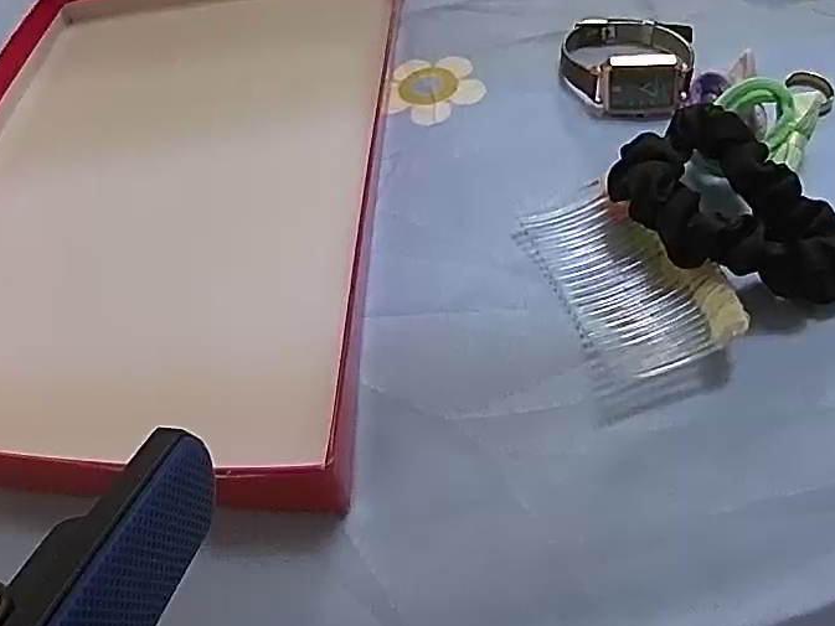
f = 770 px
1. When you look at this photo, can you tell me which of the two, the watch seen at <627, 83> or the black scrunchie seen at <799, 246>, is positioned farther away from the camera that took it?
That's the watch.
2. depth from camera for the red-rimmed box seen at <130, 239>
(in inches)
It's about 11 in away.
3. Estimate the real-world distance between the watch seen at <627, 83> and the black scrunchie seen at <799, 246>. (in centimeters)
They're about 10 cm apart.
